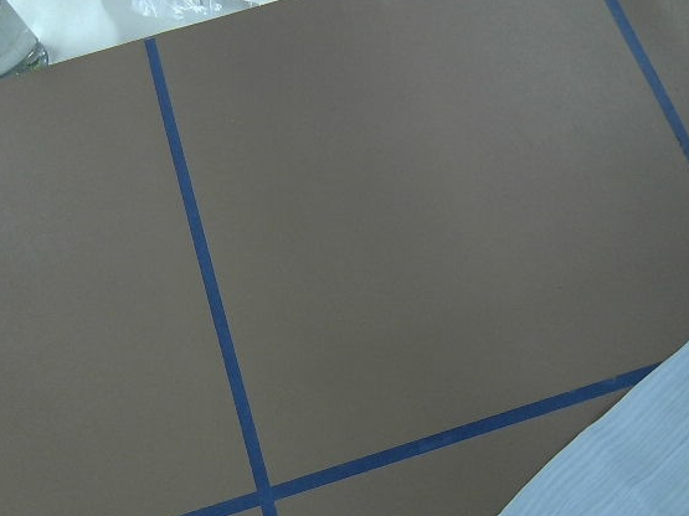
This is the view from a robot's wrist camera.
For this image, determine the depth of the spot at pixel column 104, row 439. In centimetres, please. A rough figure will do. Tell me briefly.
About 42 cm.

What is the distance between the camera and the spot at pixel column 648, row 336? In centimetres, please. A rough figure will do. Tell me briefly.
Close to 43 cm.

The spot at pixel column 235, row 453 — depth? In centimetres, please. A rough figure will do. Answer in a sentence.
I'd say 41 cm.

Need depth of the spot at pixel column 278, row 414 from the camera. In centimetres, please. A rough figure will do. Tell me briefly.
About 42 cm from the camera.

How far from the camera would you say the spot at pixel column 577, row 232 is? In centimetres, please. A rough figure will do. Tell me briefly.
Somewhere near 46 cm.

